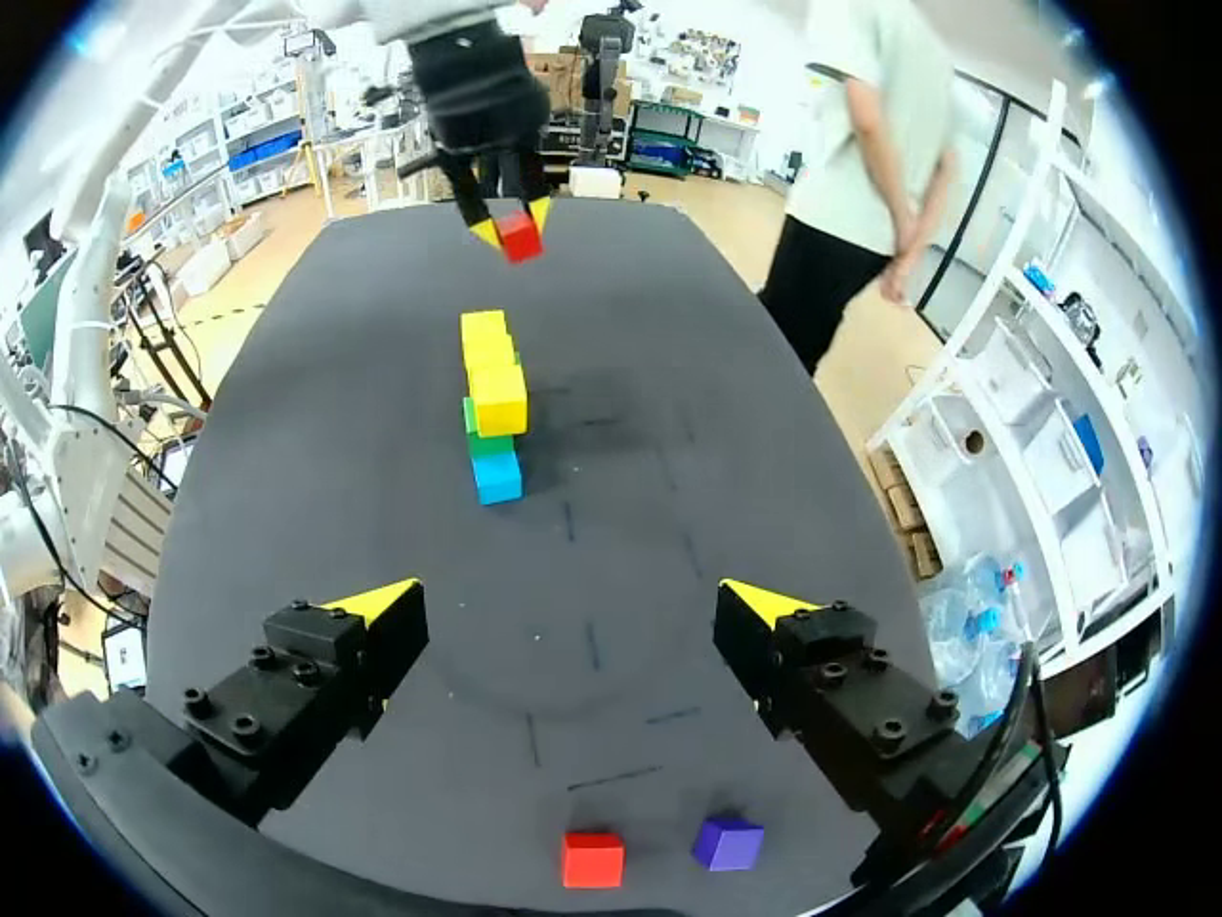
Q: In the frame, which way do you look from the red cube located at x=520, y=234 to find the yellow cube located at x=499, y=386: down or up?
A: down
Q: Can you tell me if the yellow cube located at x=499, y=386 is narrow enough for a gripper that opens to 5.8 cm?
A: Yes
